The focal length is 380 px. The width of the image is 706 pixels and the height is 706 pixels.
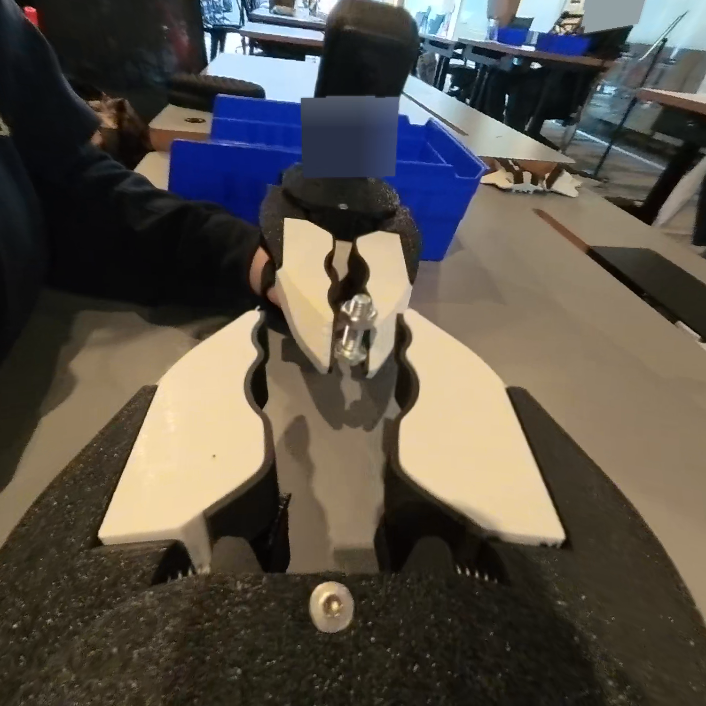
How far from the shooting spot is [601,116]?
471.2 centimetres

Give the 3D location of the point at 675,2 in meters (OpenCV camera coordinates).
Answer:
(3.190, -3.502, 3.884)

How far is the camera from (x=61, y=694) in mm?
40

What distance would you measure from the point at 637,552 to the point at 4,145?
13.70 inches

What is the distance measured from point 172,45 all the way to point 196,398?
1.508 metres

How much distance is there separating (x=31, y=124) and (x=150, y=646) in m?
0.342

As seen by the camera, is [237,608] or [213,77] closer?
[237,608]

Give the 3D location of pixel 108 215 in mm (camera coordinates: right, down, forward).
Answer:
(-186, -105, 274)

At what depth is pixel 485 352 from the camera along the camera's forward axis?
318mm

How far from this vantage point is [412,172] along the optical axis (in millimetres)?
341

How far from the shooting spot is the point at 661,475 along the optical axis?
25.1 centimetres

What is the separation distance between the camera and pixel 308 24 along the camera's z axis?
3.010 meters

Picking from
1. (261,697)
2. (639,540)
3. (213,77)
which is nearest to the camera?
(261,697)

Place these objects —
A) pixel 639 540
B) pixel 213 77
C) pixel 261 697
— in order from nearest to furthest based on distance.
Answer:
pixel 261 697
pixel 639 540
pixel 213 77

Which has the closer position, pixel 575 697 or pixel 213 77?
pixel 575 697

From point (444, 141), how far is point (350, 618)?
0.495m

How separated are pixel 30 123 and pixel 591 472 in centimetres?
36.4

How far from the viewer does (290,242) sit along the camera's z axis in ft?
0.631

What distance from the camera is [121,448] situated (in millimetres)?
73

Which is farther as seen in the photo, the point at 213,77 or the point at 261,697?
the point at 213,77

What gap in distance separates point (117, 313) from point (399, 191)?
26.6 centimetres

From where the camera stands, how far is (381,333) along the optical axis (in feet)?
0.563

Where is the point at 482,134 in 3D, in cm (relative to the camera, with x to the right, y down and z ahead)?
(27.6, -47.5, 82.5)
